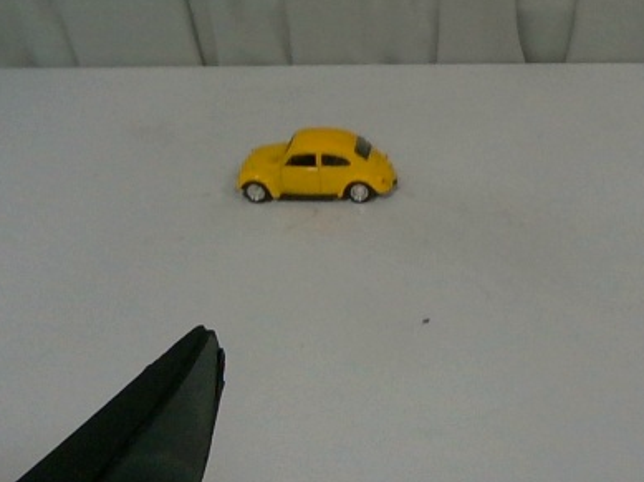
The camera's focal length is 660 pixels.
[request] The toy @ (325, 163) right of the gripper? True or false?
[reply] False
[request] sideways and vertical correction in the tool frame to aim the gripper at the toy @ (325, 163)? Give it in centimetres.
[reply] 6.5 cm left; 15.0 cm down
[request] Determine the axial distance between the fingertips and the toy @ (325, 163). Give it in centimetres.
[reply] Roughly 33.3 cm
